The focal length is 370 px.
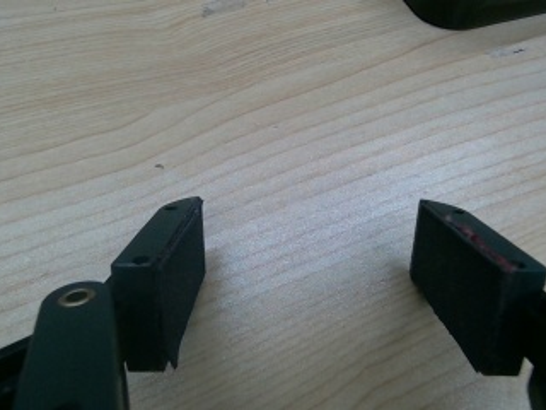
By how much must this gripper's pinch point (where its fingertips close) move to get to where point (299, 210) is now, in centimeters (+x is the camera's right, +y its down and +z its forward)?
(-0.1, -0.6, 0.8)

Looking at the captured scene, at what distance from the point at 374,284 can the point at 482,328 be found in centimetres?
4.5

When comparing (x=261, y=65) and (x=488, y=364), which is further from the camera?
(x=261, y=65)

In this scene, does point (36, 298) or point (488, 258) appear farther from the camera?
point (36, 298)

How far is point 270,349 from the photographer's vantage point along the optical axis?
3.98 inches

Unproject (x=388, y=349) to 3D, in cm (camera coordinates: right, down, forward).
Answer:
(3.2, 4.0, 10.1)

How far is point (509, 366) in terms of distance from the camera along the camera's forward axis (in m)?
0.064

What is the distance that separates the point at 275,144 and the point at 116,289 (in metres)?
0.083

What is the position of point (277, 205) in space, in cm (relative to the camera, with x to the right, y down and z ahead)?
(0.1, 0.0, 12.2)

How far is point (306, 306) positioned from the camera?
107 millimetres

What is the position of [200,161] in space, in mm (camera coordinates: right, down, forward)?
(-25, -15, 130)

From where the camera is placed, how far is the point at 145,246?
7.2cm

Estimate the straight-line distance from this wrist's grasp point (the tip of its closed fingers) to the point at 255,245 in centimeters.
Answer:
1.6

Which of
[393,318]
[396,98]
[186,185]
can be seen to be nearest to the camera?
[393,318]

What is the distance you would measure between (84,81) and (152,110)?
34mm

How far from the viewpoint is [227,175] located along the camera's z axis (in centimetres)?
12.8

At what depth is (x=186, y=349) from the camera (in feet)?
0.330

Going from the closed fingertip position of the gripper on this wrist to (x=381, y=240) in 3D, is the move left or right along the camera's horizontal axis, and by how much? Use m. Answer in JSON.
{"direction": "right", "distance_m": 0.025}

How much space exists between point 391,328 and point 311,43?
121mm

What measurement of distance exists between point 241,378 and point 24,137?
0.376ft

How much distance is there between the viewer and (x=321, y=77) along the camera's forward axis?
151 millimetres

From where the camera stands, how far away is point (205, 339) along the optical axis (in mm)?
102

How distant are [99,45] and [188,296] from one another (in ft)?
0.427

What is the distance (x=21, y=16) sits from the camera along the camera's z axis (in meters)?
0.168

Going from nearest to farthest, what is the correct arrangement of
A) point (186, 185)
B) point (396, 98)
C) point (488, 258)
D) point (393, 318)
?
point (488, 258)
point (393, 318)
point (186, 185)
point (396, 98)

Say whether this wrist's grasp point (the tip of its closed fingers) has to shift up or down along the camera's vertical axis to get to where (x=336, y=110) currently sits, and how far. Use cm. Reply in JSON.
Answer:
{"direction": "up", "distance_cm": 4.4}
